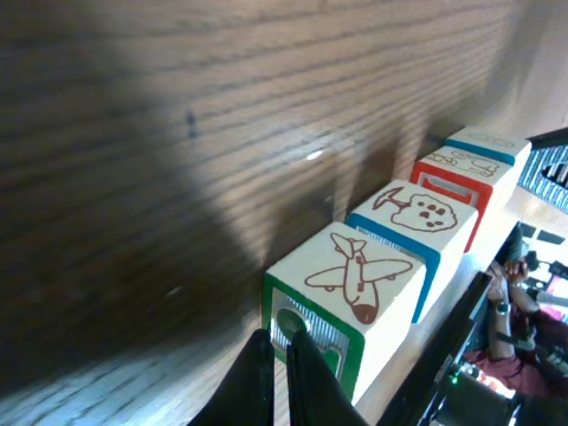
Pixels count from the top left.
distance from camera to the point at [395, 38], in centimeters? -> 10.2
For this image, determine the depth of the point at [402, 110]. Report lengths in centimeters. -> 12.4
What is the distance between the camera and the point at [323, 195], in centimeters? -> 10.5
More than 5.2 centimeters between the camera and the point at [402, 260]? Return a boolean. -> true
